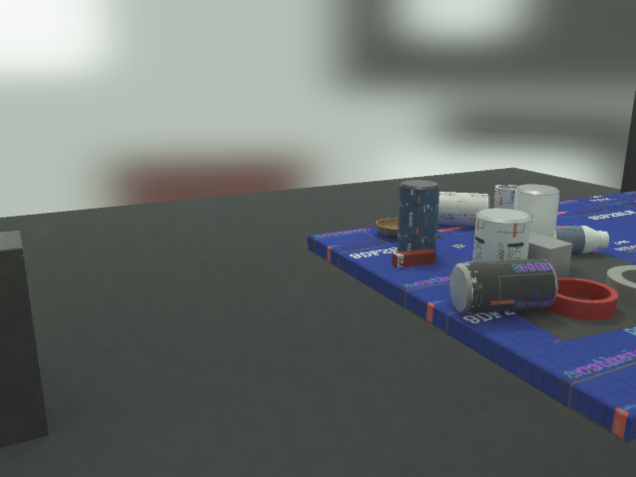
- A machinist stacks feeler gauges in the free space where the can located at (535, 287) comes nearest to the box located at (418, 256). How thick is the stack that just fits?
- 15cm
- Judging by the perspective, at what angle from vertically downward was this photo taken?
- 74 degrees
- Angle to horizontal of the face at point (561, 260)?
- 90 degrees
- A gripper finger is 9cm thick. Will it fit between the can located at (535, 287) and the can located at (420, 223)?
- Yes
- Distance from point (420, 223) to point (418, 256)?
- 6cm
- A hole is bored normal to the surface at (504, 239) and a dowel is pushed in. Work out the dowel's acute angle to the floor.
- 0 degrees
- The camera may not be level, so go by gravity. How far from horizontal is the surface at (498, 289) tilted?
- 75 degrees
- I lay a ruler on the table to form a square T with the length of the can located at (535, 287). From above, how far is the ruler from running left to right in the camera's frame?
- 80 degrees
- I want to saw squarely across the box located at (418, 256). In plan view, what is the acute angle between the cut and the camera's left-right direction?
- 72 degrees
